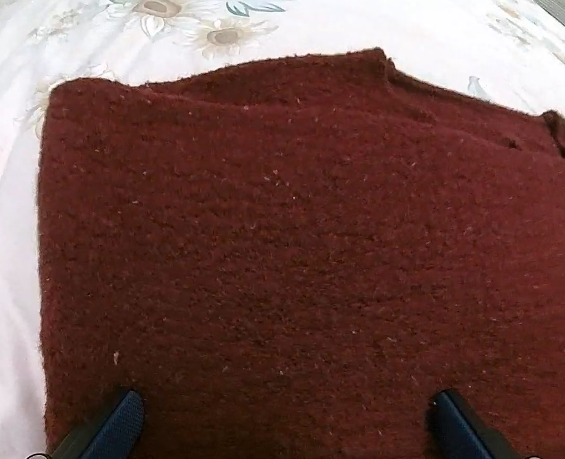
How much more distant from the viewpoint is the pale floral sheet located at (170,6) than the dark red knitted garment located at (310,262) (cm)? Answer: 13.6 centimeters
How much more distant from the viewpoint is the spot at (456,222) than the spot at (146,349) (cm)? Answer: 3.1 centimeters
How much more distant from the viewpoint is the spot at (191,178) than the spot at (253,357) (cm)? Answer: 2.2 centimeters
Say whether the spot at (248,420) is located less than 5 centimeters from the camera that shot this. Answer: no
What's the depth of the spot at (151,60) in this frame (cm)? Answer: 19.4 centimeters
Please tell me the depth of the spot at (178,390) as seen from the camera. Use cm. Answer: 9.3 centimeters
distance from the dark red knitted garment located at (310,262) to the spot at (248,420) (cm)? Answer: 5.5 centimeters
